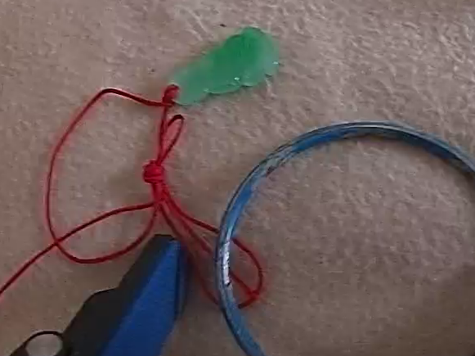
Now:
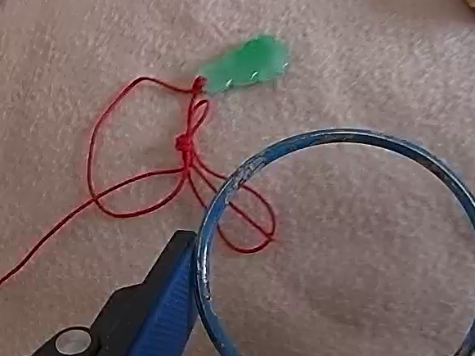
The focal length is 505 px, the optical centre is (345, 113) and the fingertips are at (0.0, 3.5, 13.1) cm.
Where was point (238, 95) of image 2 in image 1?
[219, 106]
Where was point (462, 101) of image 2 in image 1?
out of view
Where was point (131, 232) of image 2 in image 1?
[96, 277]
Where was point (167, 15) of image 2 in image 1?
[138, 12]
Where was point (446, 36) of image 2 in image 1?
out of view
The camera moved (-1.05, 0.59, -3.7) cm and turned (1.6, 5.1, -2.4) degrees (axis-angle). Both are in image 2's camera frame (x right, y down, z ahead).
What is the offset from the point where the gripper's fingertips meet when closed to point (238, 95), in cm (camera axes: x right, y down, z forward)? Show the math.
In image 1: (219, 106)
Lens distortion: small
Without the rotation = (219, 106) rotated by (-1.6, -5.1, 2.4) degrees = (170, 114)
Shift in x = 170 - 238 = -68 px
Pixels from centre = 170 - 345 = -175 px
Depth = (focal length · move right - pixels from centre · move ahead) / shift = (505 · (-1.05) - (-175) · (-3.7)) / (-68) = (-530.25 - 647.5) / (-68) = -1177.75 / (-68) = 17.3 cm
Right of the camera = (x - centre x) · depth / focal length = (238 - 345) · 17.3 / 505 = -3.7 cm
Down from the camera = (y - centre y) · depth / focal length = (95 - 113) · 17.3 / 505 = -0.6 cm
Offset = (right, down, depth) - fingertips = (-3.7, -0.6, 17.3) - (0.0, 3.5, 13.1) = (-3.7, -4.1, 4.2) cm
If I closed now, would that point be between the fingertips? no
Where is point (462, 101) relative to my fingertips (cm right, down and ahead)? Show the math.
In image 1: out of view, so can't triangulate
Estimated depth ≈ 18.0 cm
Right of the camera = (x - centre x) · depth / focal length = (462 - 345) · 18.0 / 505 = 4.2 cm
Down from the camera = (y - centre y) · depth / focal length = (101 - 113) · 18.0 / 505 = -0.4 cm
Offset = (right, down, depth) - fingertips = (4.2, -0.4, 18.0) - (0.0, 3.5, 13.1) = (4.2, -3.9, 4.9) cm
If I closed now, would that point be between the fingertips? no
